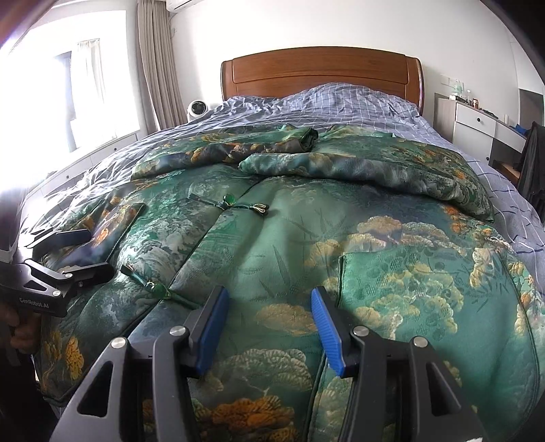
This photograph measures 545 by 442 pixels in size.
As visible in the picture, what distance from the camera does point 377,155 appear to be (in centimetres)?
21.9

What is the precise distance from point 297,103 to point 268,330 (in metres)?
1.594

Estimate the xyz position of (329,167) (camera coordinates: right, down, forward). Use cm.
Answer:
(6.5, -6.9, 20.6)

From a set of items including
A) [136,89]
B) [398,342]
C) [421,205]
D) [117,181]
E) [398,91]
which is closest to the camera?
[398,342]

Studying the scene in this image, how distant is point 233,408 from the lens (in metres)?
0.068

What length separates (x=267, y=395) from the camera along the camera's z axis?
73 millimetres

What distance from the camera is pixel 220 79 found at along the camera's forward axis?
5.656ft

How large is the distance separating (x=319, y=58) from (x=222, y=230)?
1.915 meters

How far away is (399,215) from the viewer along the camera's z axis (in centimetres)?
15.5

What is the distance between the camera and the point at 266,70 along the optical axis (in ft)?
4.943

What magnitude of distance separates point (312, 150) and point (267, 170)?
0.302 feet

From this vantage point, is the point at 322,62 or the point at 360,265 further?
the point at 322,62

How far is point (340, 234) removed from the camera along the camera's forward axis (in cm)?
15.1

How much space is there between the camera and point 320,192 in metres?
0.193

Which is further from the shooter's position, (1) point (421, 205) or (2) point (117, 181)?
(2) point (117, 181)

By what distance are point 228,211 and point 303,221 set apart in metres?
0.070

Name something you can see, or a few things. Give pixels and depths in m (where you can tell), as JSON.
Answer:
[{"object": "wooden headboard", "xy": [322, 68], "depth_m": 1.320}, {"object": "rumpled blue checked duvet", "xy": [341, 102], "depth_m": 1.133}, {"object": "large padded jacket", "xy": [290, 231], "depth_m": 0.159}, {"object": "white dresser", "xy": [477, 119]}]

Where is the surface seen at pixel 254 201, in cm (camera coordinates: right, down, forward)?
(-1.2, -3.1, 20.0)
